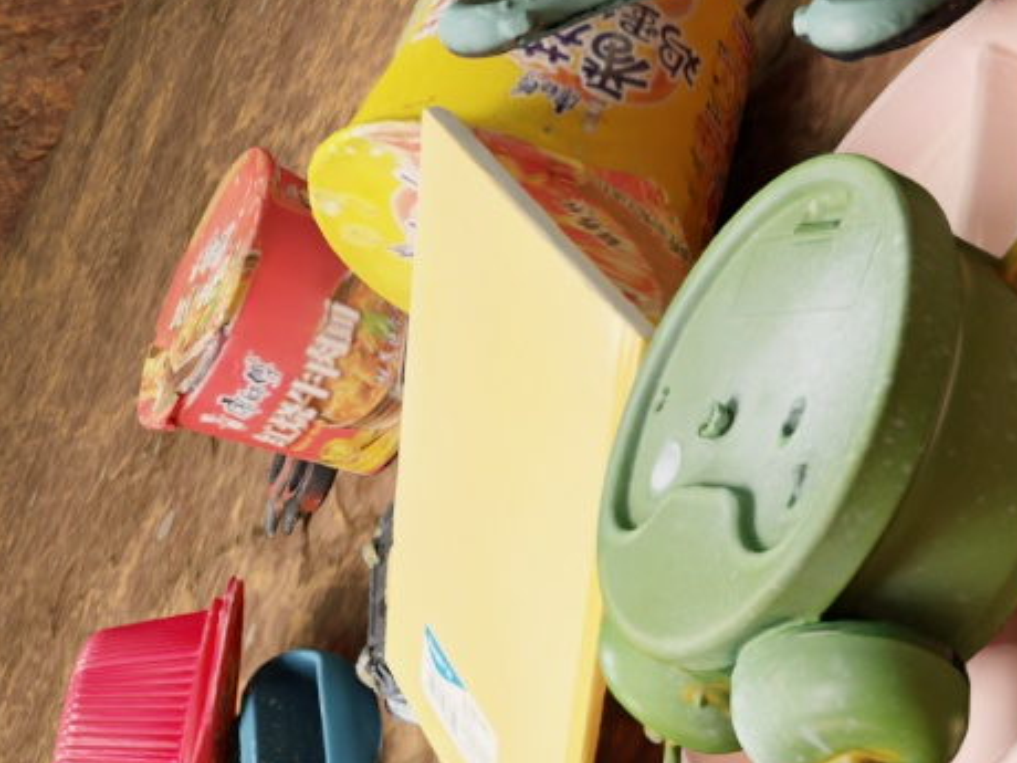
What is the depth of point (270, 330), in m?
0.884
